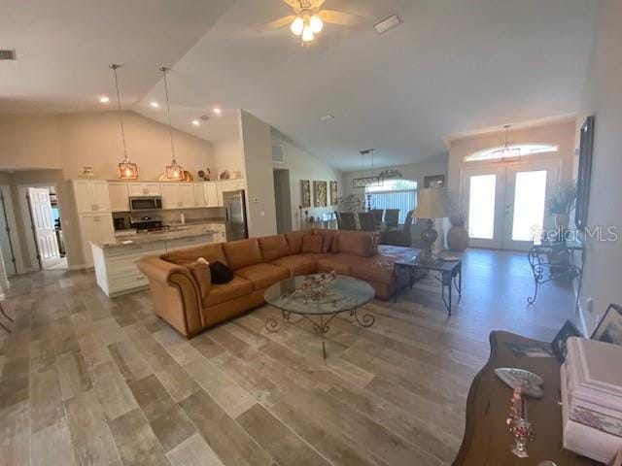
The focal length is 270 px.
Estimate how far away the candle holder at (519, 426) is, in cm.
86.3
